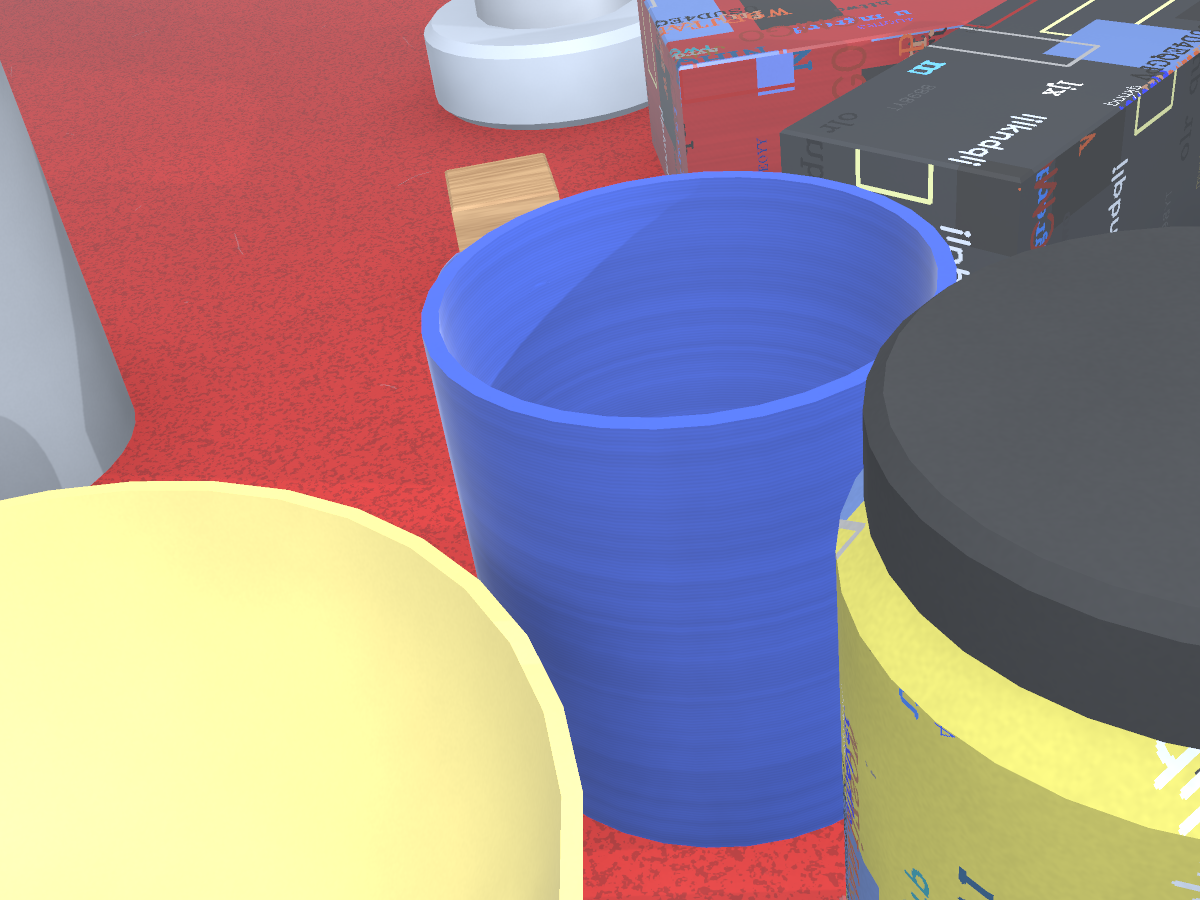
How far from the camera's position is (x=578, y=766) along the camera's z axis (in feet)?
0.793

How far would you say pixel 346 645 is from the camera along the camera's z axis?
0.245 meters

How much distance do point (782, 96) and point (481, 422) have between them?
24.1cm

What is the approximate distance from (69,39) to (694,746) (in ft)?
2.215

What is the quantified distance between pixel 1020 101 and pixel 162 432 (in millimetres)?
248

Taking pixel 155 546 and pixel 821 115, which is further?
pixel 821 115

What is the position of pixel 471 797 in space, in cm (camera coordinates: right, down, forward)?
(-2.1, 5.6, 21.6)

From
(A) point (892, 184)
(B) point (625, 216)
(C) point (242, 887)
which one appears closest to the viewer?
(C) point (242, 887)

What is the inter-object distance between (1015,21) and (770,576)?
0.219 metres

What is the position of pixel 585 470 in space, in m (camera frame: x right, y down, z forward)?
(-0.002, 0.003, 0.197)

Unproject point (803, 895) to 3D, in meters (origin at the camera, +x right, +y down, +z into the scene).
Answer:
(0.035, 0.077, 0.230)

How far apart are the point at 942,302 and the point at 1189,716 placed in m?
0.054

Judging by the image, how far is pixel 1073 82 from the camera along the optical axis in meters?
0.316

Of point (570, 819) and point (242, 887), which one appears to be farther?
point (242, 887)

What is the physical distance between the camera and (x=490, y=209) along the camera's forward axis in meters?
0.408

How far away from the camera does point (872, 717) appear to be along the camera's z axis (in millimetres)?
135

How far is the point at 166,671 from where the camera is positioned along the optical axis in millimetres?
260

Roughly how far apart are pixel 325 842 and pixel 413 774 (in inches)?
0.91

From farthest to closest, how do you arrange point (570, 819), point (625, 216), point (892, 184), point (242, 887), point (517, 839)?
point (892, 184) > point (625, 216) > point (242, 887) > point (517, 839) > point (570, 819)

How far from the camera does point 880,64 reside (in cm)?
40.7

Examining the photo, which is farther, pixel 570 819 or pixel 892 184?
pixel 892 184

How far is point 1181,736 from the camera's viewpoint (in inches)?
4.18

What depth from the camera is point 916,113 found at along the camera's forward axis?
0.313 metres
